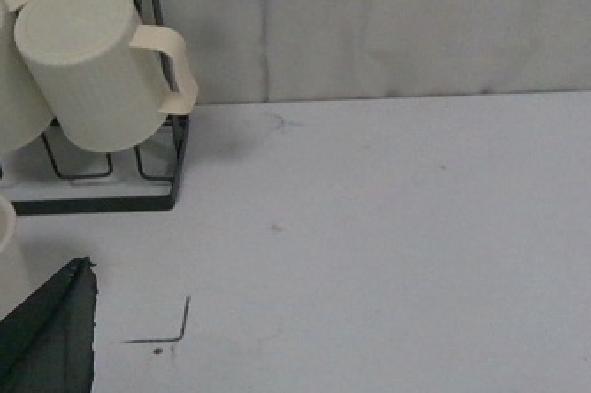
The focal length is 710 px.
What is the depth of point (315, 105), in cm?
64.4
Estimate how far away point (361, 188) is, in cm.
53.7
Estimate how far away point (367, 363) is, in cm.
39.8
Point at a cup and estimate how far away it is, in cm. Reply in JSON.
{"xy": [91, 55], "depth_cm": 41.5}
